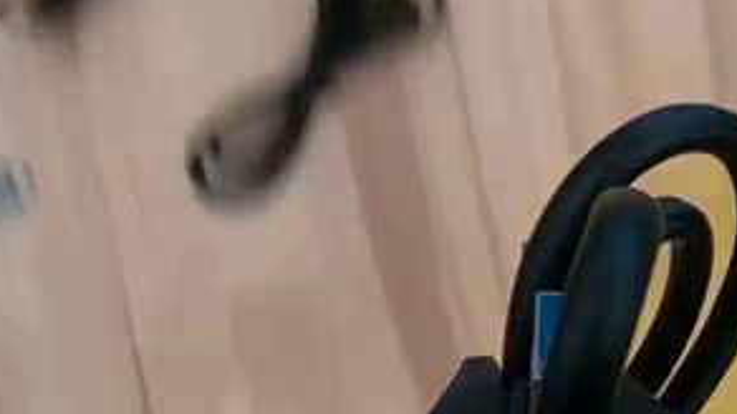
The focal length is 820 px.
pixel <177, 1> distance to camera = 35.7cm.
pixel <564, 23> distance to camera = 31.3cm.
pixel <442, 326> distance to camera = 33.3cm.
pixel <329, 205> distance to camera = 34.3cm.
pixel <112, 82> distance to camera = 36.7cm.
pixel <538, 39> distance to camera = 31.6cm.
